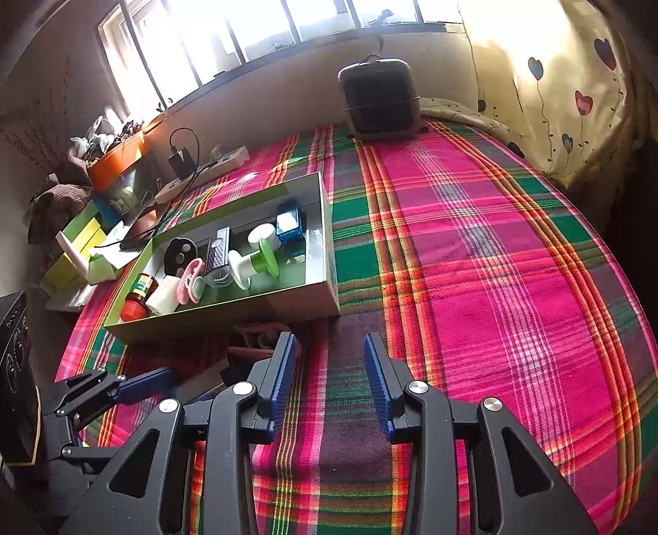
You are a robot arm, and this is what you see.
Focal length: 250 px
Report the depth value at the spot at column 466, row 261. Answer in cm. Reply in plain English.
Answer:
Roughly 16.0cm from the viewpoint.
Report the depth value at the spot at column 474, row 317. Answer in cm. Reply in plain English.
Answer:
Roughly 13.2cm from the viewpoint.
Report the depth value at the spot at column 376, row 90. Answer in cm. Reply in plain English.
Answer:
Roughly 28.7cm from the viewpoint.
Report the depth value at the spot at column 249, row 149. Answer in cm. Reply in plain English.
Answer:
Roughly 54.3cm from the viewpoint.
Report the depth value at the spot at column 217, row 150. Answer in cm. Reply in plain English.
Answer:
Roughly 47.9cm from the viewpoint.
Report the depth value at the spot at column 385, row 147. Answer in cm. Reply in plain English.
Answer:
Roughly 32.8cm from the viewpoint.
